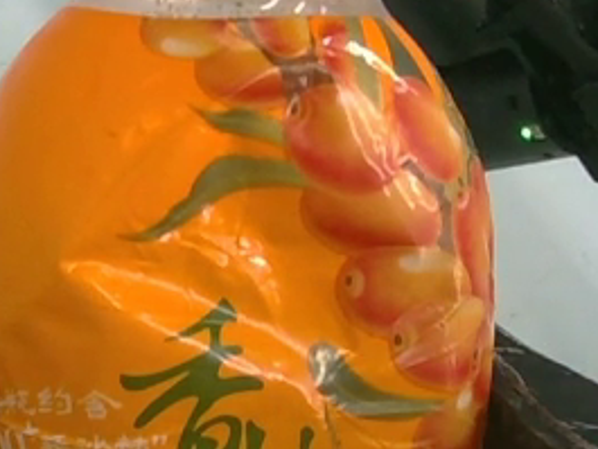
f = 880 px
[request] The spot at pixel column 596, row 3 or the spot at pixel column 28, row 301: which one is farther away from the camera?
[reply] spot at pixel column 596, row 3
[request] What's the camera's distance to the spot at pixel column 229, row 332 in metres? Round it. Just the number.
[reply] 0.09
[request] Please tell me the depth of the spot at pixel column 258, row 262 as seen from the camera. Measure in metres. Round it. Just the number.
[reply] 0.09
[request] If I drew a straight line from the spot at pixel column 5, row 118 to the spot at pixel column 364, row 298, how long would it be in metres? Round it. Just the number.
[reply] 0.04
[request] I want to know how far the spot at pixel column 161, row 235 is from the camera. Measure in metres. Round it. Just the number.
[reply] 0.09
[request] the camera and the spot at pixel column 5, row 118 more than 0.23 meters apart?
[reply] no
